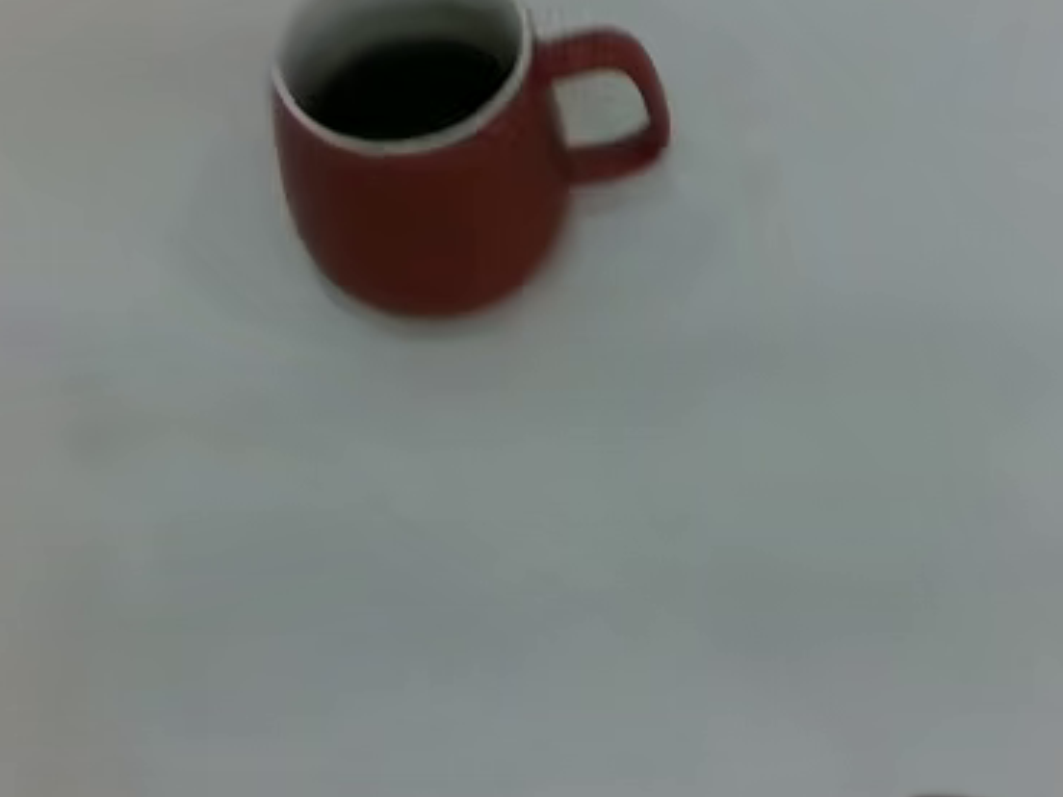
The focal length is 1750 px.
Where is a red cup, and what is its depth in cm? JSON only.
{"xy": [428, 223], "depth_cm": 53.8}
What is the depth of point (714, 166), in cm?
61.2
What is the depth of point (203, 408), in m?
0.580
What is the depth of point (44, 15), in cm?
66.6
